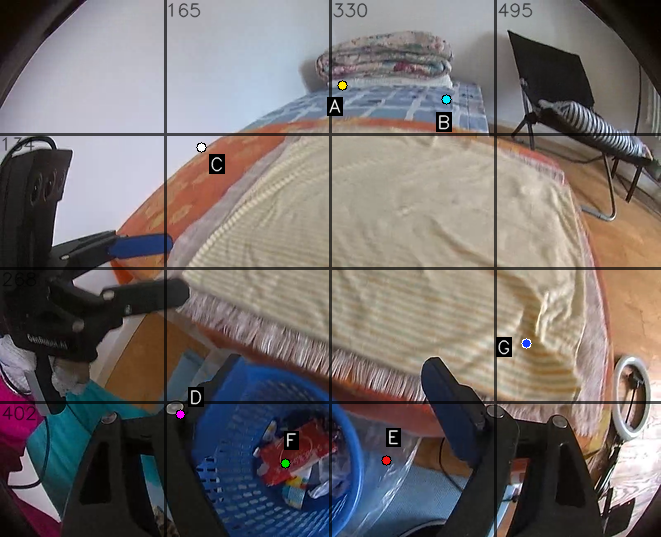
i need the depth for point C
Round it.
About 0.83 m.
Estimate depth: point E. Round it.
0.40 m.
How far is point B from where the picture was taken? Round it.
0.75 m, roughly.
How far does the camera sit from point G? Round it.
Roughly 0.19 m from the viewpoint.
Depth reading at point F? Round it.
0.37 m from the camera.
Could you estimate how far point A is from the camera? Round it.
That's 1.09 m.
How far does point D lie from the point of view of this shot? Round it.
The camera is 0.07 m from point D.
